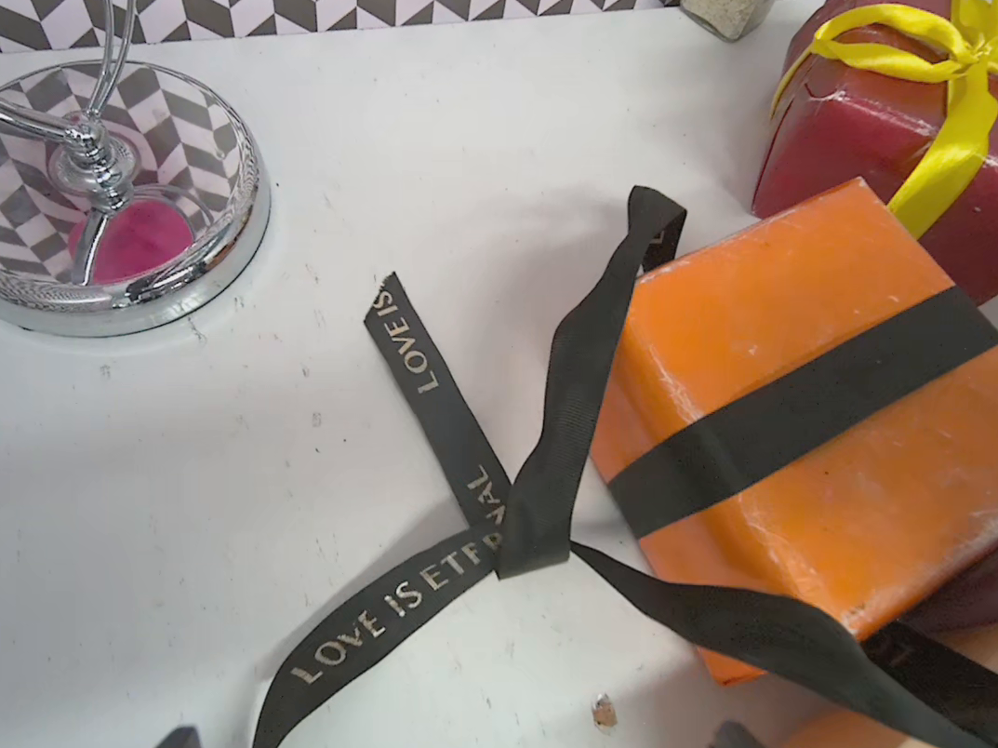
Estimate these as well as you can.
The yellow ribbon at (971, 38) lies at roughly 12.2 inches from the camera.
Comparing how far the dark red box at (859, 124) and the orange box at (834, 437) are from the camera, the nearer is the orange box.
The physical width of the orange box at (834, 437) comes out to 5.9 inches.
